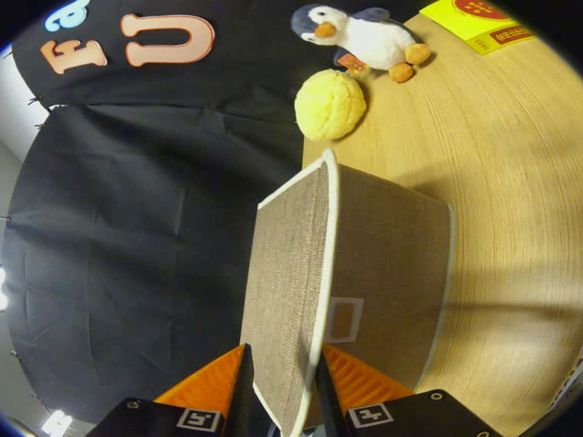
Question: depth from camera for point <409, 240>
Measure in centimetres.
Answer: 19.6

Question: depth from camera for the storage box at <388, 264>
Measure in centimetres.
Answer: 18.1

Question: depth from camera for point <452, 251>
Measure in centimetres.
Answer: 23.4

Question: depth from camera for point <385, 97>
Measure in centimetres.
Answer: 38.2

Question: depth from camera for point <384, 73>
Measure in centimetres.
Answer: 38.1

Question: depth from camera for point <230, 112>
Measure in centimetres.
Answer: 90.3

